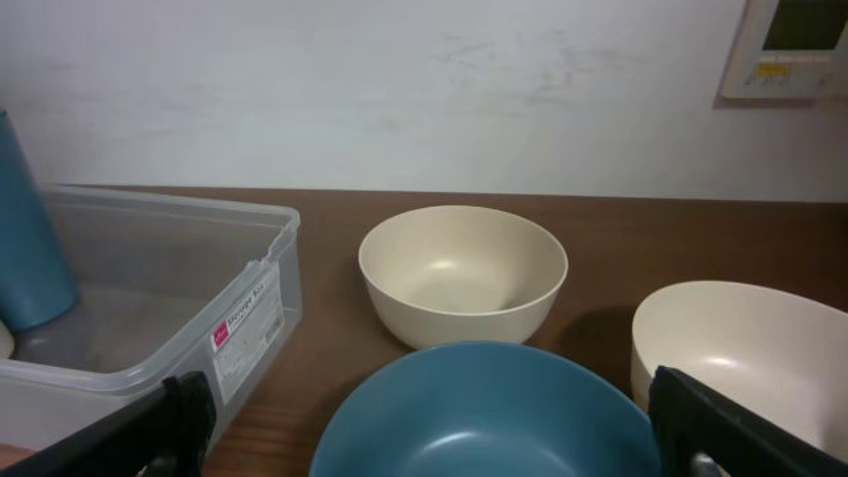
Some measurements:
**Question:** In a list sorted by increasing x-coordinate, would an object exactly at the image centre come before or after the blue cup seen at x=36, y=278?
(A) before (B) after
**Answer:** (B)

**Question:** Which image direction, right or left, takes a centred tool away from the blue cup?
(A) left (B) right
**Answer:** (B)

